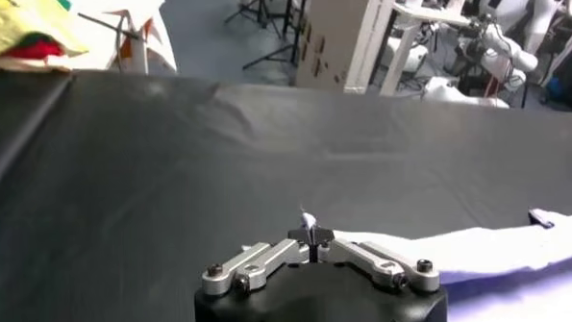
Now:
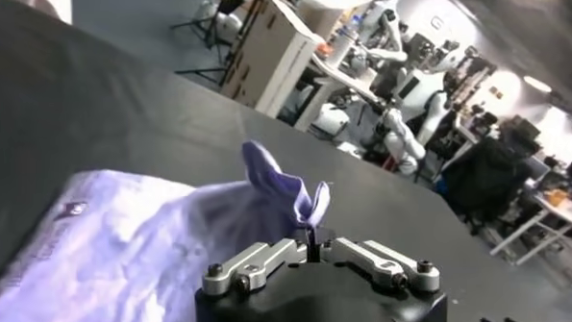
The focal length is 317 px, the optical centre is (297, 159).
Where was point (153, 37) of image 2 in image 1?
[214, 38]
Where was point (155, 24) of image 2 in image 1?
[209, 24]
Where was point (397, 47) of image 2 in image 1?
out of view
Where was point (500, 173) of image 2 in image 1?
out of view
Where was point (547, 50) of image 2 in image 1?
out of view
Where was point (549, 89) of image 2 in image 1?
out of view
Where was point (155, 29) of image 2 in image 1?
[211, 28]
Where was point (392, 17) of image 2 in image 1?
out of view
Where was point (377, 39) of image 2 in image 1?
out of view
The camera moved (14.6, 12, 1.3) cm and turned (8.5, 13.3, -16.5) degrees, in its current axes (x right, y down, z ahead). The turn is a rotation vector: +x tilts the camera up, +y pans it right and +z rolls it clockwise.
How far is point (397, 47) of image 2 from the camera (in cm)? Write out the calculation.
Match in image 1: out of view, so can't triangulate
Estimated depth ≈ 284.6 cm
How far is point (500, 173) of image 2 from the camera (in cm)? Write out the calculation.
Match in image 1: out of view, so can't triangulate
Estimated depth ≈ 270.1 cm
